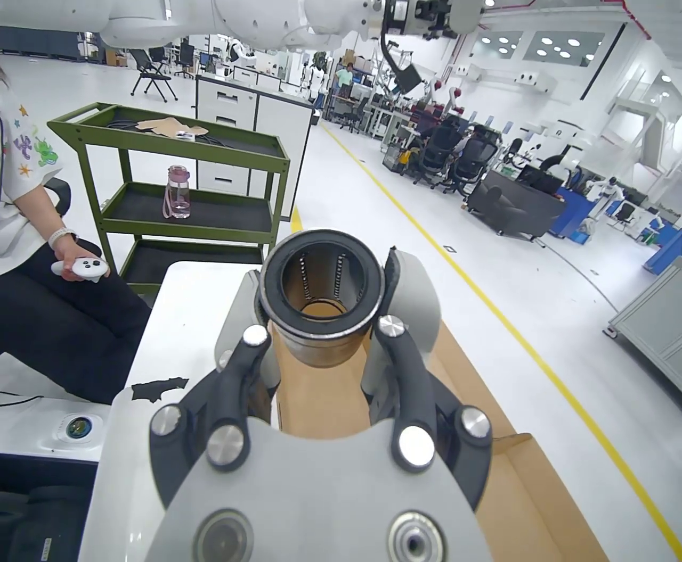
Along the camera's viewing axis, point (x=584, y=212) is 10.4 ft out.
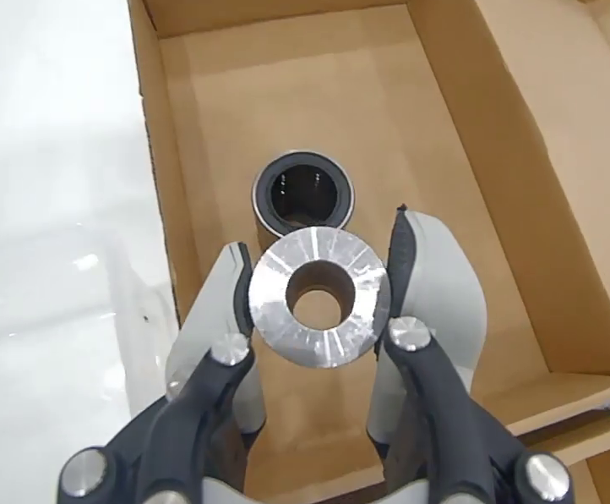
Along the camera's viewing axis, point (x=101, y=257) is 0.9 ft out.
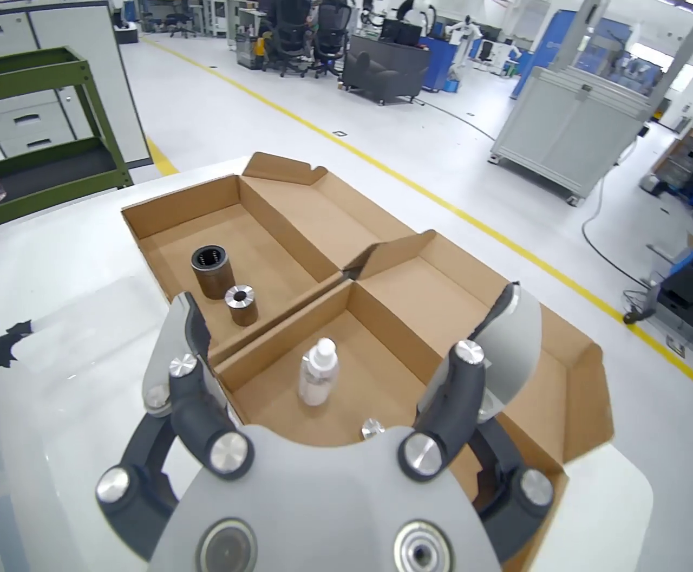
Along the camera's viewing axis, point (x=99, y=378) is 1.0 ft out.
